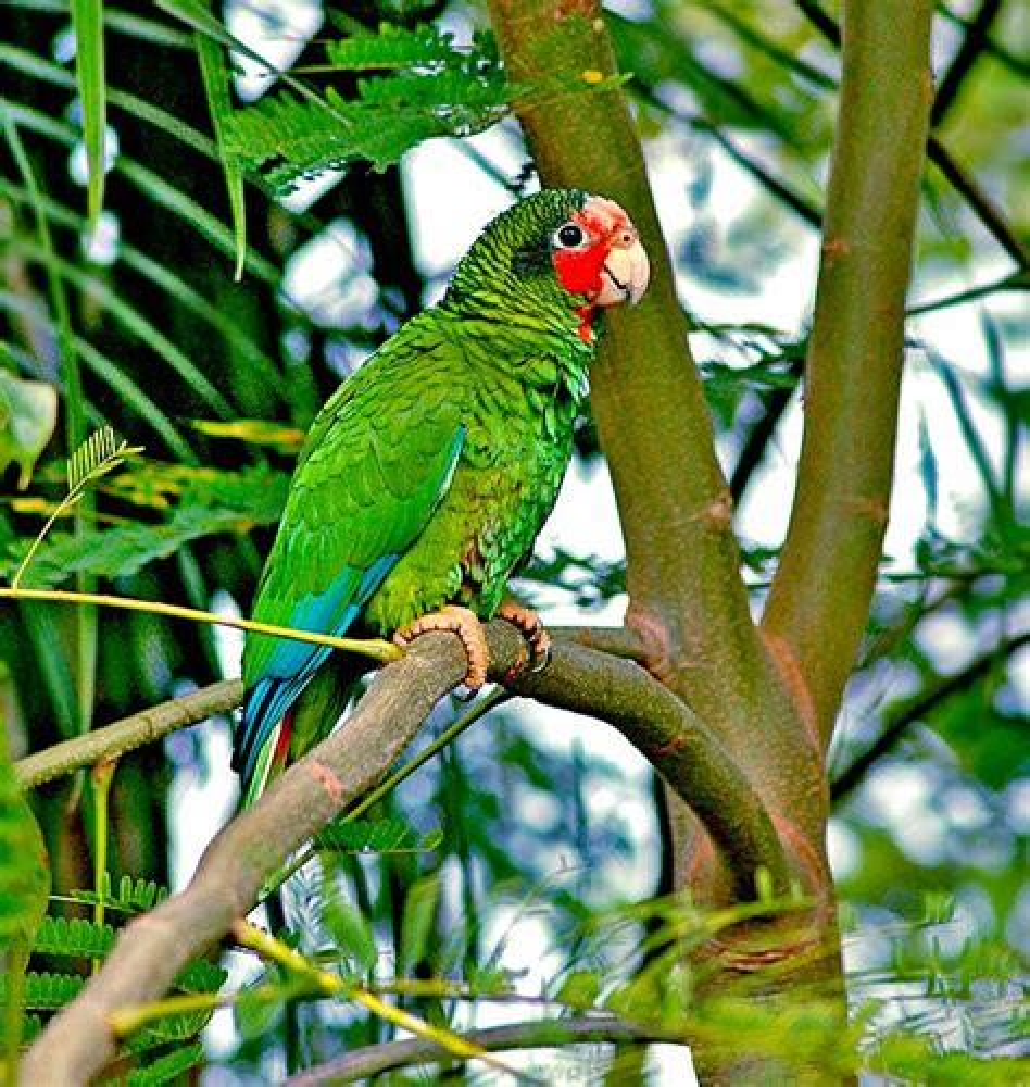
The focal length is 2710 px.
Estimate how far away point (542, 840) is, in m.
1.717
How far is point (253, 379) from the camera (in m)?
1.465
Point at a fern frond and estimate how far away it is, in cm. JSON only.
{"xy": [377, 107], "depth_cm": 117.5}
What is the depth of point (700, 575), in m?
1.269
